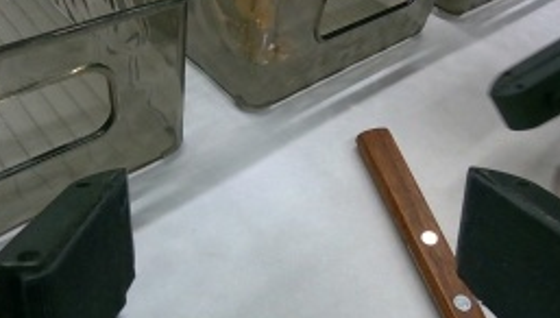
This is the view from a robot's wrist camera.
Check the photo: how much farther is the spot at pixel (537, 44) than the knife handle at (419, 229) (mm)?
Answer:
The extra depth of the spot at pixel (537, 44) over the knife handle at (419, 229) is 137 millimeters.
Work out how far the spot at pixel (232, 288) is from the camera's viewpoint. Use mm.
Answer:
The camera's distance to the spot at pixel (232, 288) comes out to 170 millimeters.
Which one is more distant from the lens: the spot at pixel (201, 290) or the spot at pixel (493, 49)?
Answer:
Of the spot at pixel (201, 290) and the spot at pixel (493, 49), the one farther from the camera is the spot at pixel (493, 49).
